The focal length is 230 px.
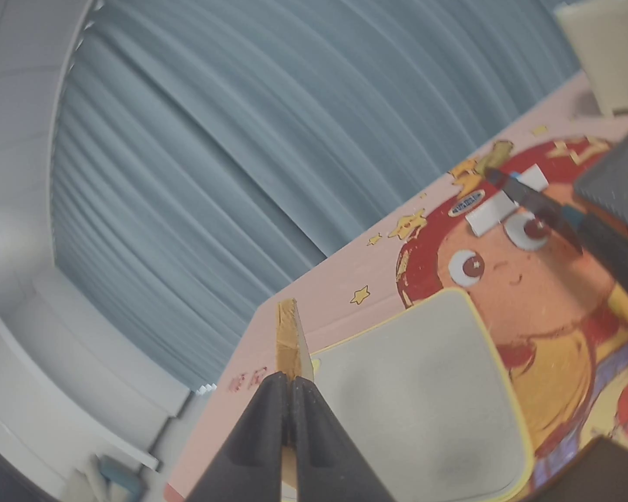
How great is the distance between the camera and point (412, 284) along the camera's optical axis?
0.281m

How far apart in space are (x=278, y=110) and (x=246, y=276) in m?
0.941

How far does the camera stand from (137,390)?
7.214 ft

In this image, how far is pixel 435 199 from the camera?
0.394 metres

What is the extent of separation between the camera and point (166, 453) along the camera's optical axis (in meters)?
1.800

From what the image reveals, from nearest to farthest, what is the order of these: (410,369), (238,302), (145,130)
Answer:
(410,369)
(145,130)
(238,302)

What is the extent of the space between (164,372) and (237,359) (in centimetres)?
315.2

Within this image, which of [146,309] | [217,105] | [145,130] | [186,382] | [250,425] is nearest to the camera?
[250,425]

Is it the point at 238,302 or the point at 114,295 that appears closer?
the point at 238,302

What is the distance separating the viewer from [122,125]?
97.4 centimetres

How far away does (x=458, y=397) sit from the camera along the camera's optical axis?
5.26 inches

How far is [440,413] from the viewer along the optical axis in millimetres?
133

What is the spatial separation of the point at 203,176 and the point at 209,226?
0.976 ft

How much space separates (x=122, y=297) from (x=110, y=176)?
1380 mm

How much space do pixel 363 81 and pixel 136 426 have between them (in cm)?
424.0

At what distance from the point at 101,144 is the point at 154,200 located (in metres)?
0.614

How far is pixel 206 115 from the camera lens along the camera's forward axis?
891 millimetres

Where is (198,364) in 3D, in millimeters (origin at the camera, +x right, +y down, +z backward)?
(-1260, 1254, -2117)

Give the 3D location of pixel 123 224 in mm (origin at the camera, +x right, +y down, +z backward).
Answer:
(-1422, -217, -1348)

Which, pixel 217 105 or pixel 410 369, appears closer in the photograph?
pixel 410 369

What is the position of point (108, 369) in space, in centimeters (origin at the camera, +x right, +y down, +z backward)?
(-279.0, 162.8, -209.9)

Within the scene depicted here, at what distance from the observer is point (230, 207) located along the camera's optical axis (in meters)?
1.119

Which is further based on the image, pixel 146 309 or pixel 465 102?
pixel 146 309
